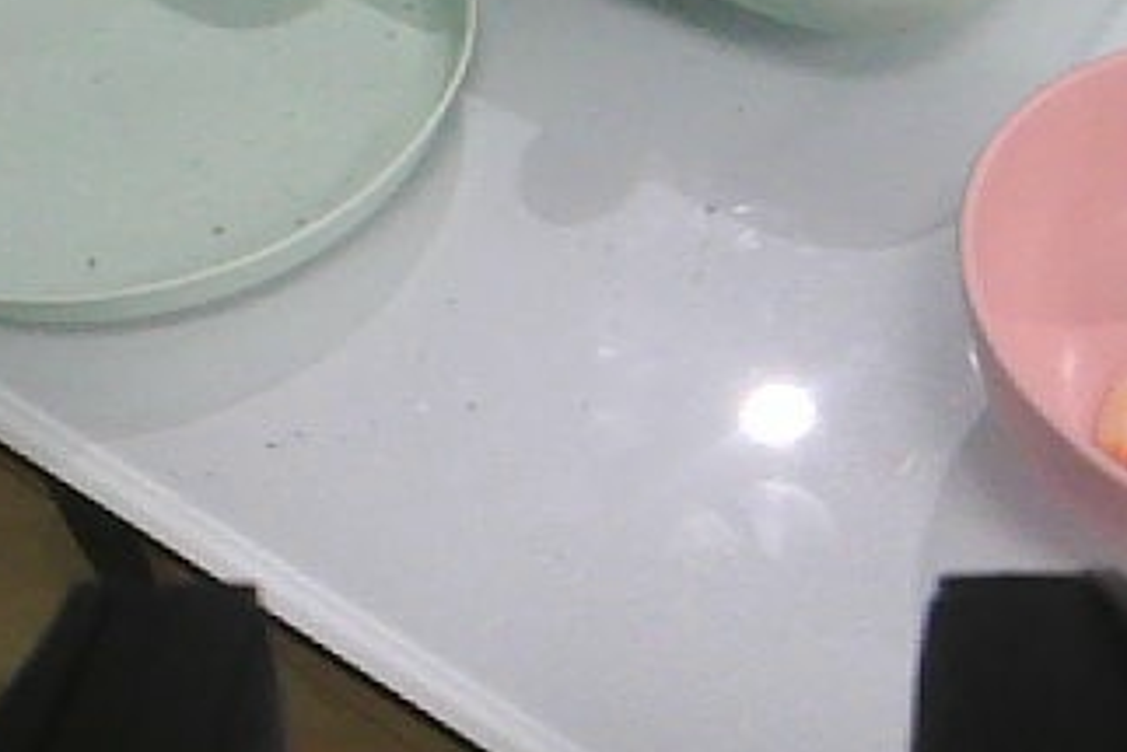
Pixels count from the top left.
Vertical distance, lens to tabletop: 12.9 inches
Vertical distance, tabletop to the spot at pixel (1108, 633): 9.4 inches
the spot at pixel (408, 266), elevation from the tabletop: 0.0 inches
